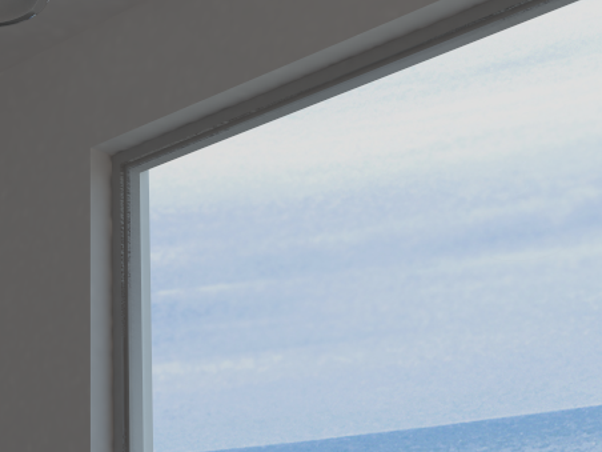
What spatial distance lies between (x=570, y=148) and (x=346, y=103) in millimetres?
877

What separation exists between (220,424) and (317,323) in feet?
1.65

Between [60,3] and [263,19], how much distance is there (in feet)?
2.88

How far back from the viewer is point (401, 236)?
3661mm

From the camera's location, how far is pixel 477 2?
3.64m

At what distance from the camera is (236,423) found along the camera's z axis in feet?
12.9

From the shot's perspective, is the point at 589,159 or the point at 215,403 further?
the point at 215,403

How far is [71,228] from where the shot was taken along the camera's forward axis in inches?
177

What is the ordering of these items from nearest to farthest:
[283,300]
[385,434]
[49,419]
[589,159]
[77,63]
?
[589,159] < [385,434] < [283,300] < [49,419] < [77,63]

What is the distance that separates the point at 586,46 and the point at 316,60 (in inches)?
37.7

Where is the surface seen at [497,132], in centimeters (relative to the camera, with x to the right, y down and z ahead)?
(59, -28, 352)

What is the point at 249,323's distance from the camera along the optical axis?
3983 mm

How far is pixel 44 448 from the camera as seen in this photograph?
4299 millimetres

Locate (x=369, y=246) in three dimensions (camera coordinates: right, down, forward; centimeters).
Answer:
(22, 6, 373)

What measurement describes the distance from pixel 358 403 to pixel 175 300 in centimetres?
92

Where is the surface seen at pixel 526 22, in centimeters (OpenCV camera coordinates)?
(68, -62, 355)

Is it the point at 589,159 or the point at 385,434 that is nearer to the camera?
the point at 589,159

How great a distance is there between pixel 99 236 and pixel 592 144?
195 centimetres

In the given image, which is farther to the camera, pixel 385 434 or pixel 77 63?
pixel 77 63

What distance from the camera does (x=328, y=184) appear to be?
3.91 meters

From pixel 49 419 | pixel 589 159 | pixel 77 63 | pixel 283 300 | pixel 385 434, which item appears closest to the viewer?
pixel 589 159

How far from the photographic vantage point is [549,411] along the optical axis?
3.19m

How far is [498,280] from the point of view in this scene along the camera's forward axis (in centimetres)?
339
